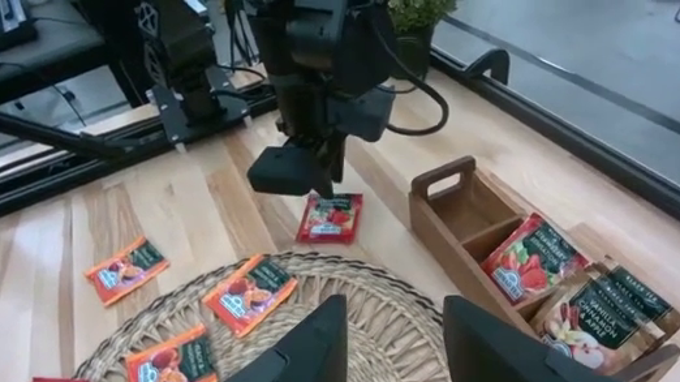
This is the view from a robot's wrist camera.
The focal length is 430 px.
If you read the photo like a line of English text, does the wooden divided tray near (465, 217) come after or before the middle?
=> after
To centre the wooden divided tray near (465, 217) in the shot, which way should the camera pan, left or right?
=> right
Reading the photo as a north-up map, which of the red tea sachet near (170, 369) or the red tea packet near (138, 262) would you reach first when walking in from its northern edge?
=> the red tea packet
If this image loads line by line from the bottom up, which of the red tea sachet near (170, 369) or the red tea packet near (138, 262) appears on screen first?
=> the red tea sachet
